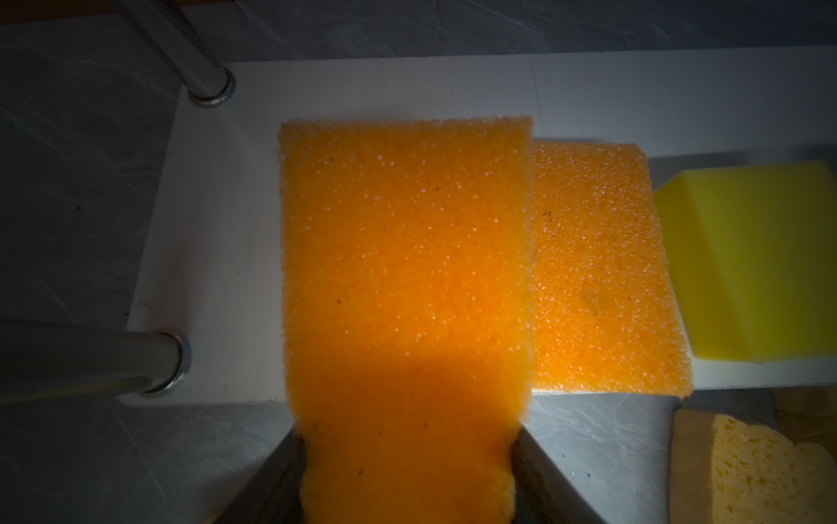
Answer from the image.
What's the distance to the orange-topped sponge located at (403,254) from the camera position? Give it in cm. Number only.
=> 8.1
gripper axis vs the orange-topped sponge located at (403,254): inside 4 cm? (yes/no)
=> No
